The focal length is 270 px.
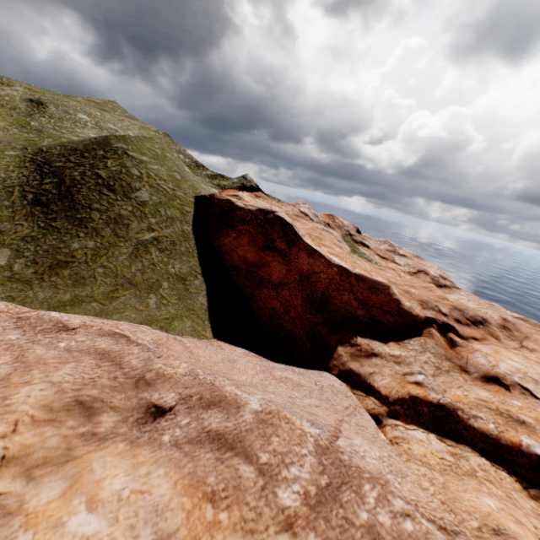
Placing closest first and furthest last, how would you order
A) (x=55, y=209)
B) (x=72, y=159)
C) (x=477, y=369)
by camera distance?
(x=55, y=209) < (x=477, y=369) < (x=72, y=159)

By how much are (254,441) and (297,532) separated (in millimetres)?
3041

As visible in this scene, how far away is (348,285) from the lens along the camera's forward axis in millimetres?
23812

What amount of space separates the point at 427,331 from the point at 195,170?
5053 centimetres

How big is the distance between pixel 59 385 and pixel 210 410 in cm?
636

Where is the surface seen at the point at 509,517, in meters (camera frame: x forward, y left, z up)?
(12.32, -10.92, -11.30)

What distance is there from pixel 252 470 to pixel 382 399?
40.8ft

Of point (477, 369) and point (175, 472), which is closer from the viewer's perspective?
point (175, 472)

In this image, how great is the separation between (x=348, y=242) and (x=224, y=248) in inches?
777

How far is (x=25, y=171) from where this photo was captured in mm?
23266

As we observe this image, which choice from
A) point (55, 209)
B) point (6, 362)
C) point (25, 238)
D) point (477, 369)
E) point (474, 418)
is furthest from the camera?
point (477, 369)

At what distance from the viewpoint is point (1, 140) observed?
97.8 ft

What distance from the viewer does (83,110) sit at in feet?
162

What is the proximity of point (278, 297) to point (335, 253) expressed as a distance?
23.6 feet

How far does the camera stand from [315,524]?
29.0 feet

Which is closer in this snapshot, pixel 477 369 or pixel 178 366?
pixel 178 366

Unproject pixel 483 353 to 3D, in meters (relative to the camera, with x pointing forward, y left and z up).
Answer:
(24.12, -19.11, -7.43)

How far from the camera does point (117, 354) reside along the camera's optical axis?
13500mm

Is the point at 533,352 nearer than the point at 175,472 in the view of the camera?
No

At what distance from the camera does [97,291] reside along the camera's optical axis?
1814cm

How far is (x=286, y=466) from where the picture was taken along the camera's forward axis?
33.3 ft

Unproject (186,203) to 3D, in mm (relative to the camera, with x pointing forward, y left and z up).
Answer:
(27156, 8444, 6662)

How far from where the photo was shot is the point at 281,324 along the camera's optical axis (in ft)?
75.5
